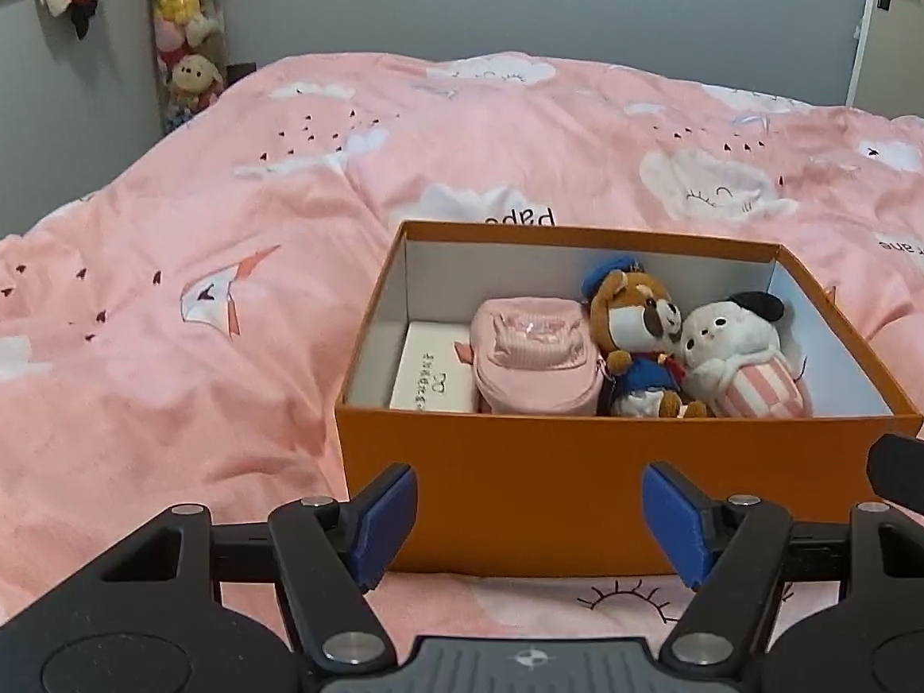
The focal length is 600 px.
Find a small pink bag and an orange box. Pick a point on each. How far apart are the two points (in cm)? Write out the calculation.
Small pink bag: at (538, 364), depth ≈ 38.9 cm
Orange box: at (516, 497), depth ≈ 27.1 cm
Offset in the image plane ≈ 5.8 cm
Depth offset = 38.9 − 27.1 = 11.8 cm
Total distance = √(offset in the image plane² + depth offset²) = √(5.8² + 11.8²) = 13.1 cm
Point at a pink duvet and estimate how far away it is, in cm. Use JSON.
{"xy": [132, 357], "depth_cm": 33.0}
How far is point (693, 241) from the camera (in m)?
0.435
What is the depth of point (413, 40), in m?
1.884
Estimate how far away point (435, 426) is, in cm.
24.6
